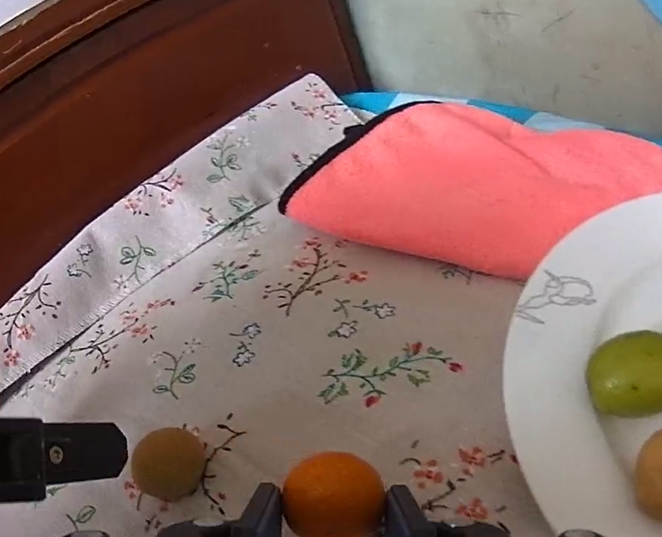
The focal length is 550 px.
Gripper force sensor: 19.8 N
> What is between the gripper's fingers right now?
A round orange fruit is between the gripper's fingers.
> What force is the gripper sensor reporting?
The gripper force sensor reads 19.8 N.
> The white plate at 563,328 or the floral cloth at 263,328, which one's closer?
the white plate
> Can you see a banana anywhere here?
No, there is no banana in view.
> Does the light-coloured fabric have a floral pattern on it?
Yes, it is printed with small flowers and leafy sprigs.
